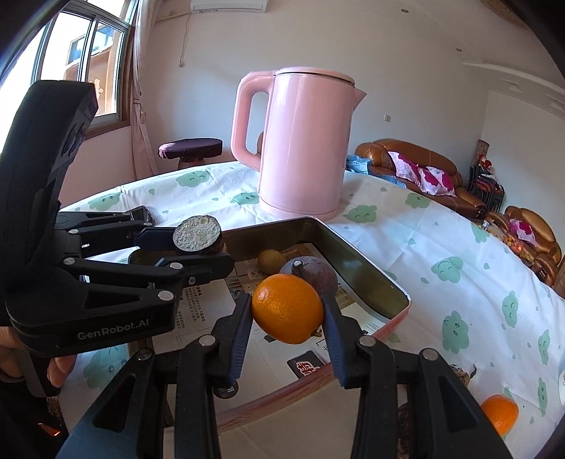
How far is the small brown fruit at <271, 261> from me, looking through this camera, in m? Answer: 0.211 meters
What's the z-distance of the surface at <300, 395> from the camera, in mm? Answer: 111 millimeters
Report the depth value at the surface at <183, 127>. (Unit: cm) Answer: 192.3 centimeters
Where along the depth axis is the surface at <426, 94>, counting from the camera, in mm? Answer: 2072 millimeters
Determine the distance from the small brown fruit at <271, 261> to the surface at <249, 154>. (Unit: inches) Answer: 8.5 inches
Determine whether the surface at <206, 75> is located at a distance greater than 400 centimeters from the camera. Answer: no
